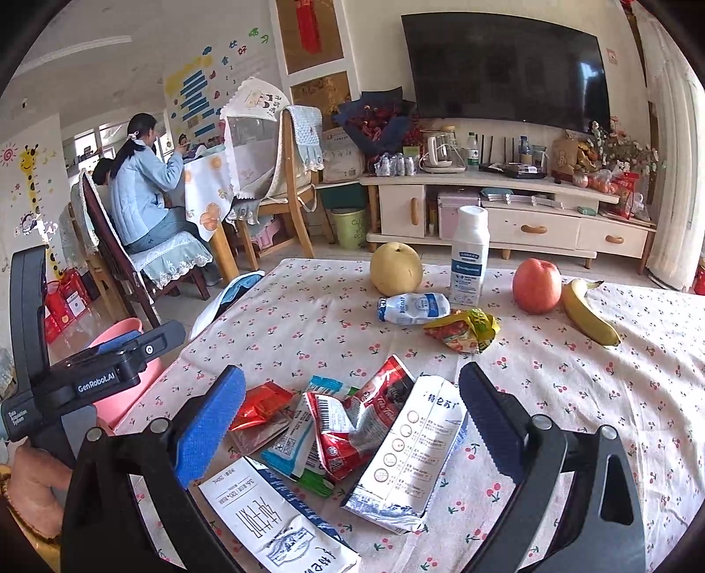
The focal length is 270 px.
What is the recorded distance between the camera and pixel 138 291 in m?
0.996

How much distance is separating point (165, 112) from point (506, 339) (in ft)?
10.751

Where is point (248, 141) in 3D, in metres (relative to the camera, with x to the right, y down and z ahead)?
(-0.599, -0.846, 1.276)

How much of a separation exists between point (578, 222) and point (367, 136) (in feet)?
3.948

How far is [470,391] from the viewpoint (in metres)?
0.096

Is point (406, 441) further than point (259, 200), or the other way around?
point (259, 200)

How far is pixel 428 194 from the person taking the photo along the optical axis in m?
1.336

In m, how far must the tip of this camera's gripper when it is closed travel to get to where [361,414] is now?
0.110

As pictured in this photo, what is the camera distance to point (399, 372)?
253mm

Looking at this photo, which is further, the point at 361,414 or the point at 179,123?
the point at 179,123

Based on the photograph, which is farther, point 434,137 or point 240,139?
point 240,139

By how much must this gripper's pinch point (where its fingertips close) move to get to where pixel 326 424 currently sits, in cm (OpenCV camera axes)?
(-2.4, 7.1, 7.3)

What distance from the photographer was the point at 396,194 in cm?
133.0

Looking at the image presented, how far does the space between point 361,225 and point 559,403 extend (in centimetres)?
148.7

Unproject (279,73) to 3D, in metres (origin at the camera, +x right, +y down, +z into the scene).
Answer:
(-0.529, -1.528, 1.389)

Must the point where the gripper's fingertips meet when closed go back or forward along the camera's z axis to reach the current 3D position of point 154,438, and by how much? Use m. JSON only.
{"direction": "back", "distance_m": 0.073}

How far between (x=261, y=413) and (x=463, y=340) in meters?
0.231

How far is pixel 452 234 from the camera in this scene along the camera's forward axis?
1.311 m

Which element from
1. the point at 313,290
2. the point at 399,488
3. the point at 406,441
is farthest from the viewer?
the point at 313,290

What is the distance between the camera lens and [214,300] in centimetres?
44.4

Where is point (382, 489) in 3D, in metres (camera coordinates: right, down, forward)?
(0.020, 0.140, 0.154)

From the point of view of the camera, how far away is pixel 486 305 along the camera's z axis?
36.0cm

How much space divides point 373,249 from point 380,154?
551mm

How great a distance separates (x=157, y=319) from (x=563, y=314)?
5.082ft

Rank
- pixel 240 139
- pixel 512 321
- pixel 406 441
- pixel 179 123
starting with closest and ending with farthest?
pixel 406 441
pixel 512 321
pixel 240 139
pixel 179 123

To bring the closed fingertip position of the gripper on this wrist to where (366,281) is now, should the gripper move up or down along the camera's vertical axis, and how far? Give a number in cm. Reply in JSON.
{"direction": "up", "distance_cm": 5.5}

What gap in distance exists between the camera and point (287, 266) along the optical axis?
22.25 inches
